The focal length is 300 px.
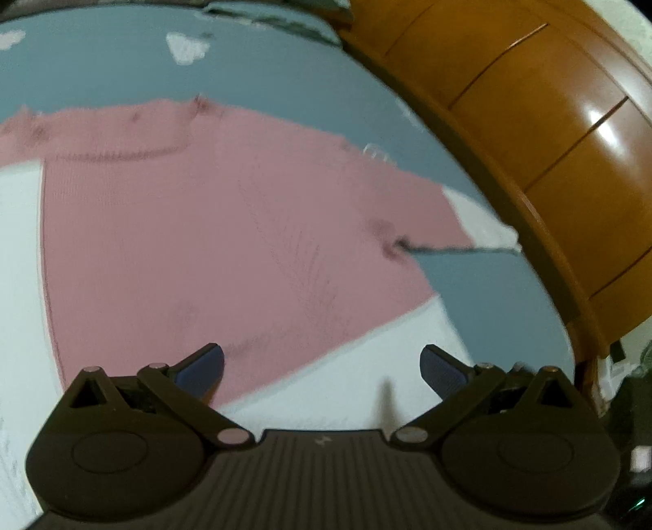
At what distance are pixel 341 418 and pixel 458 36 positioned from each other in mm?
818

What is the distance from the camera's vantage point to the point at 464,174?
568 mm

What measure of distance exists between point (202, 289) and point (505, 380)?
0.510 feet

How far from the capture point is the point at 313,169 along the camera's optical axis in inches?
11.01

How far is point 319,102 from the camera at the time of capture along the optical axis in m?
0.404

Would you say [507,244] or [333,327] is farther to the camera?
[507,244]

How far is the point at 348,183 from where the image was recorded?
0.973ft

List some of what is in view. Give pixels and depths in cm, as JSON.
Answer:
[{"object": "cuff", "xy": [484, 224], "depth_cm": 45.1}, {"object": "sweater", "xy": [203, 228], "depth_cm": 18.7}]

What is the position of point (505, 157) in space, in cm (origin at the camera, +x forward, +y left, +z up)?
(52.0, -38.6, 25.1)

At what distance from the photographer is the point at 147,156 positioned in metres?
0.193

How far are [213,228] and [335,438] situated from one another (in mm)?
164

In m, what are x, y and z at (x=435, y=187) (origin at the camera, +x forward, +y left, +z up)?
(0.417, -0.168, 0.132)

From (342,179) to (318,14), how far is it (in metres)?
0.786

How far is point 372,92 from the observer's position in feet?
1.908

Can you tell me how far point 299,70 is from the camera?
0.454m

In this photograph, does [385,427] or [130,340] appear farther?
[385,427]

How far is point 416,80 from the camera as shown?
62.7 cm

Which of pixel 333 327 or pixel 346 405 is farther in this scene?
pixel 333 327
